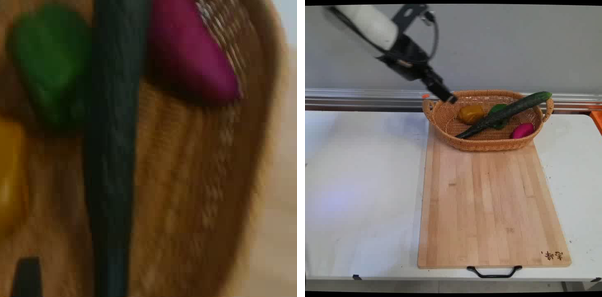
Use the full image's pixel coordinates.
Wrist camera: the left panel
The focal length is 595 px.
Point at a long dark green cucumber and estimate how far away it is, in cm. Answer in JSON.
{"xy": [116, 119], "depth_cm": 37.1}
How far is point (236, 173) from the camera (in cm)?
40.4
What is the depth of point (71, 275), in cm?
41.0
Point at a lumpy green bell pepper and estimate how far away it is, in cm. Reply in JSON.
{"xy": [51, 60], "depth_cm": 41.0}
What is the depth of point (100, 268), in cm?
38.8
